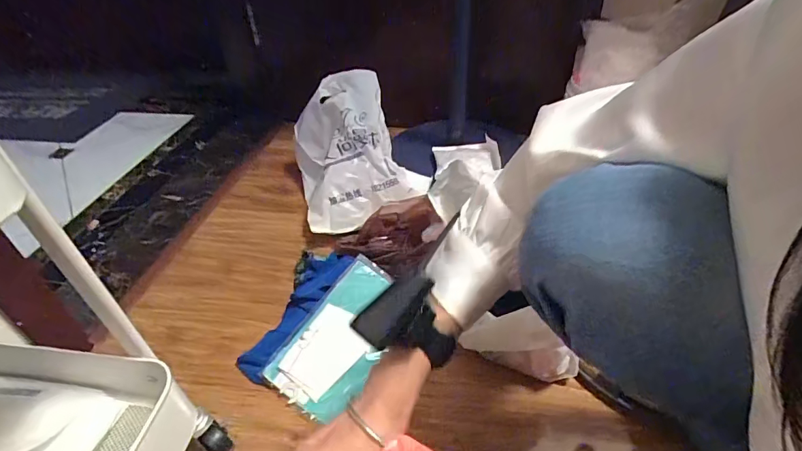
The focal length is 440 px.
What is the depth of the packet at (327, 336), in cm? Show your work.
Edges: (391, 278), (288, 402)
Real span ≈ 23.0 cm
Span in the image = √((391 − 288)² + (402 − 278)²) = 161 px
Depth = focal length × real span ÷ span in the image = 440 × 23.0 ÷ 161 = 62.9 cm
